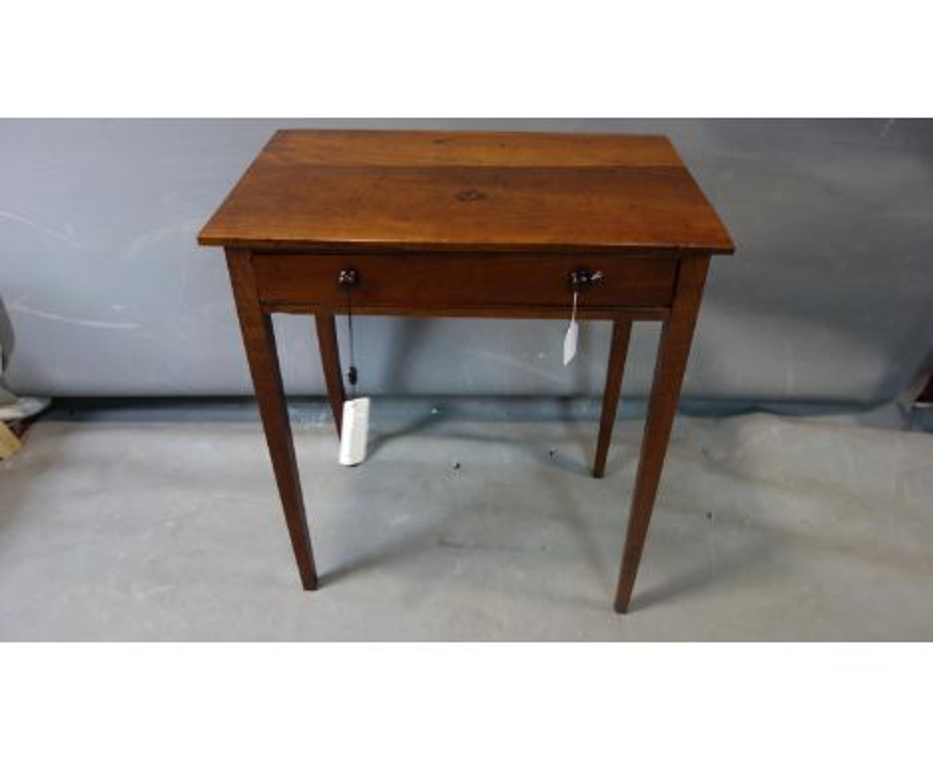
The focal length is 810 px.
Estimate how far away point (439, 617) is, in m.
1.349
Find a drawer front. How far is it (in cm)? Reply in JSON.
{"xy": [465, 278], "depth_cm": 102.0}
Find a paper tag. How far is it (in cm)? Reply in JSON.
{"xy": [353, 431], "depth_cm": 117.5}
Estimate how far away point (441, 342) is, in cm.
166.6
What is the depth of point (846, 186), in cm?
146.4
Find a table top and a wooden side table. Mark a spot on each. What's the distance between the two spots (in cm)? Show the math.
Table top: at (469, 194), depth: about 108.4 cm
Wooden side table: at (469, 262), depth: about 100.8 cm
Gap across the image: about 10.2 cm
Depth gap = 108.4 - 100.8 = 7.6 cm
Straight-line distance = sqrt(gap across the image^2 + depth gap^2) = sqrt(10.2^2 + 7.6^2) = 12.7 cm
